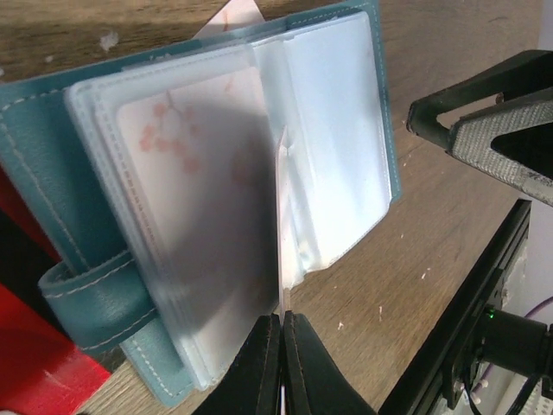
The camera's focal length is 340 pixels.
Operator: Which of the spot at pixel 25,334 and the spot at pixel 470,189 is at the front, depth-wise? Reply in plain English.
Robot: The spot at pixel 25,334, by the look of it.
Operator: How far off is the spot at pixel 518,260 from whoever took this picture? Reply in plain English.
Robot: The camera is 57.2 cm from the spot at pixel 518,260.
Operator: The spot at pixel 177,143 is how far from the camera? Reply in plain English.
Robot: Estimated at 8.6 cm.
